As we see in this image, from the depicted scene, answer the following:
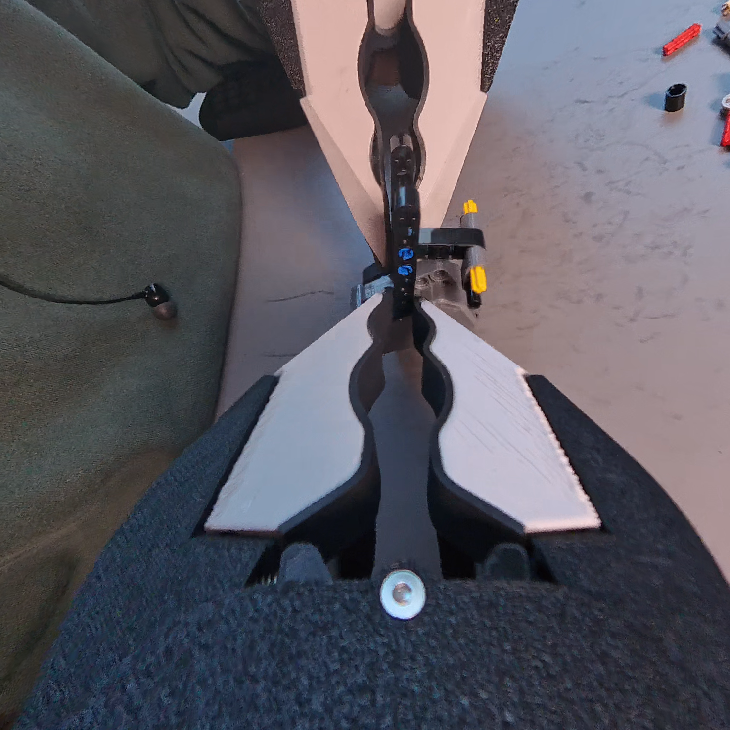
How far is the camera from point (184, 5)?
0.285 meters

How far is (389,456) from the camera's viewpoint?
18.1 cm

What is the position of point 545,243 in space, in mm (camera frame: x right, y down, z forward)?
(82, -55, 166)

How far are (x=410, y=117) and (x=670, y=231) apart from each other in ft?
0.554

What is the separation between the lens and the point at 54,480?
0.670ft

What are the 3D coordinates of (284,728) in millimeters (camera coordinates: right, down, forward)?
(-8, 37, 45)

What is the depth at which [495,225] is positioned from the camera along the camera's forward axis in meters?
0.182

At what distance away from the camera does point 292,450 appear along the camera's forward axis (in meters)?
0.080

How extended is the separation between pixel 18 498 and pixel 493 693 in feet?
0.732

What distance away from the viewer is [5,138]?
8.74 inches

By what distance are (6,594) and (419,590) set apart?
22.7 cm

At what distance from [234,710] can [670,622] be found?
54mm

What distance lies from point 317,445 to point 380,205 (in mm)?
97

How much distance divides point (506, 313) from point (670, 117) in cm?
10.8

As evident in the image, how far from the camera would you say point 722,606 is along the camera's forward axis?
51mm

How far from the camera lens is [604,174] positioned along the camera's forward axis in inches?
6.26

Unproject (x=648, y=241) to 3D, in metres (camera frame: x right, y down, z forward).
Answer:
(0.113, -0.049, 0.142)

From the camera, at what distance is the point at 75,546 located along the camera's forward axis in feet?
0.716
